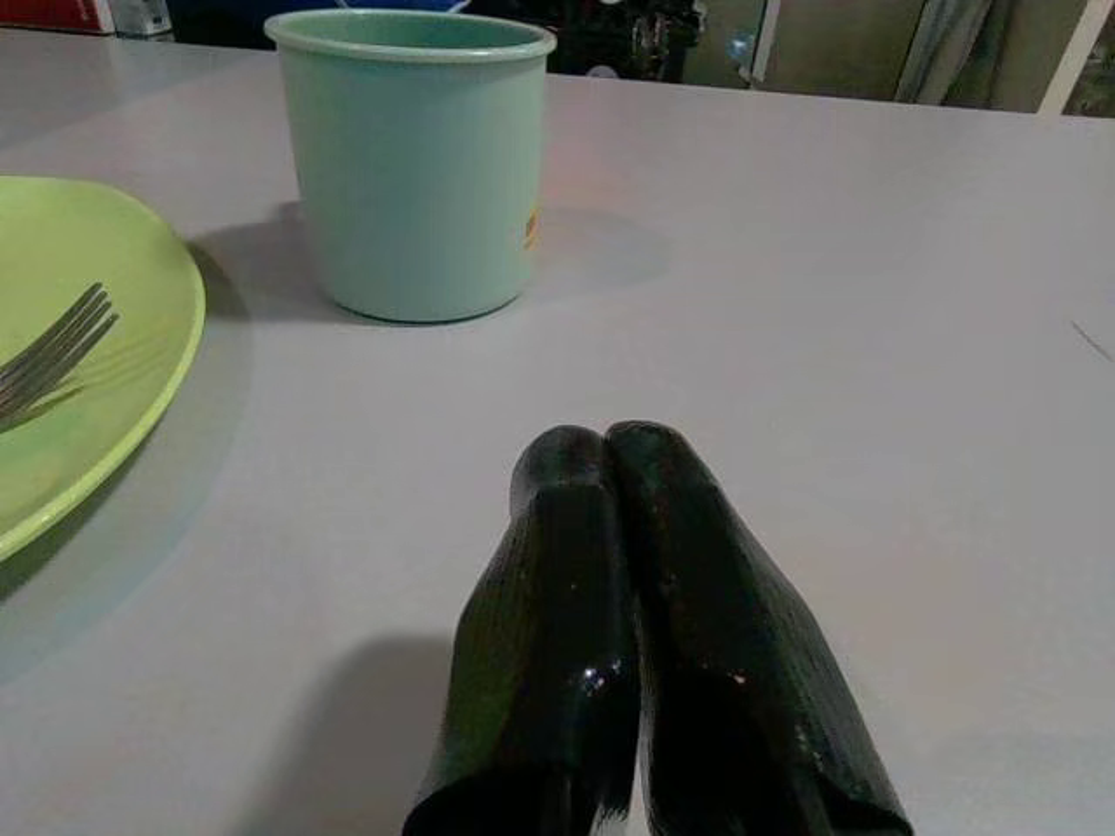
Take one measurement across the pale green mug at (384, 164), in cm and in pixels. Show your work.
Physical size ≈ 7.5 cm
Opposite edges: (294, 161), (538, 171)
Apparent size = √((538 − 294)² + (171 − 161)²) = 244 px
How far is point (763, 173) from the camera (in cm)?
38.6
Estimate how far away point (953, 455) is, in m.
0.184
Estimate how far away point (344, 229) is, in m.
0.212
